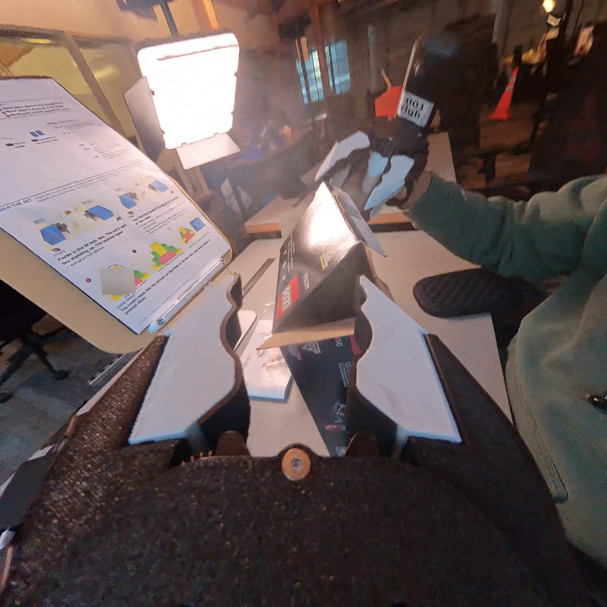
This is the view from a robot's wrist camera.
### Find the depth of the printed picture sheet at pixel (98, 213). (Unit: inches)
about 16.3in

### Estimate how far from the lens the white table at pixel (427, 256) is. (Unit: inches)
about 26.4in

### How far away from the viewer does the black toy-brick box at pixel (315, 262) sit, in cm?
about 19.6cm

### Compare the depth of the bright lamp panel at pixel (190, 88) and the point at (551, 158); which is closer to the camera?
the bright lamp panel at pixel (190, 88)

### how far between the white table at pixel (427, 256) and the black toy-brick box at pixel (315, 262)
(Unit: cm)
about 57.7cm

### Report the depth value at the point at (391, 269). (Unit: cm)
about 66.4cm

